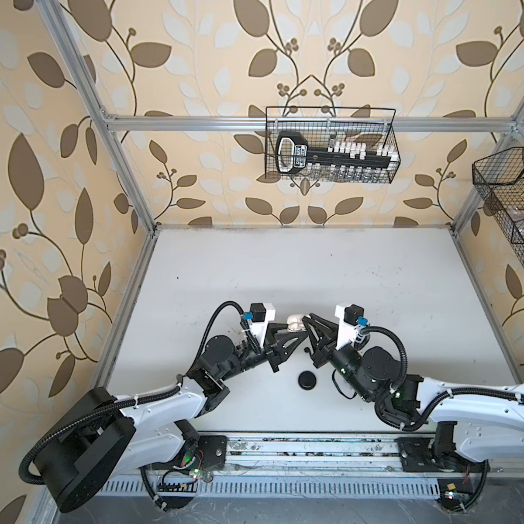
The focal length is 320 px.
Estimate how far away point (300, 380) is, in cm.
85.2
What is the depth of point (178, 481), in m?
0.74
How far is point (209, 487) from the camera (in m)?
0.72
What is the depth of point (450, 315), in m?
0.99
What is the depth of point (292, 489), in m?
0.71
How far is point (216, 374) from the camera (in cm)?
62.7
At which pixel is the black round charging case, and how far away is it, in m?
(307, 380), 0.848 m
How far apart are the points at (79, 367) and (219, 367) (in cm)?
47.3
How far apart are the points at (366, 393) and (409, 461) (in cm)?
29.3
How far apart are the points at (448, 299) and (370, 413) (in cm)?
59.9
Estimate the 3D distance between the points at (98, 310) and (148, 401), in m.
0.56
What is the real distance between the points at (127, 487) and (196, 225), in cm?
83.2
